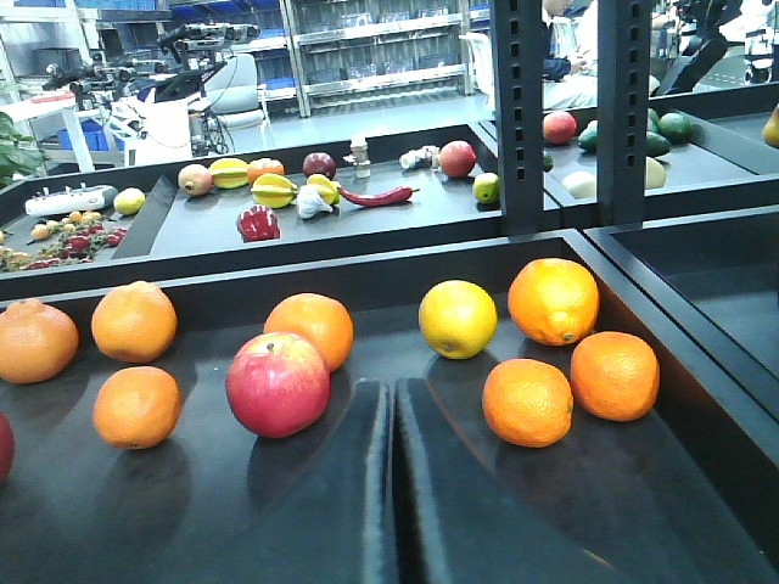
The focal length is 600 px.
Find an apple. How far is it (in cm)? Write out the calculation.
Position in the image: (276, 382)
Endpoints: (278, 332), (278, 437)
Apparent size = 437 - 332 = 105 px
Physical size ≈ 9.7 cm
Distance = focal length · physical size / apparent size = 600 · 9.7 / 105 = 55.4 cm
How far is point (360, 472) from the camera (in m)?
0.082
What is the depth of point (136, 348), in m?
0.713
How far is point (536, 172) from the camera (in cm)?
77.2
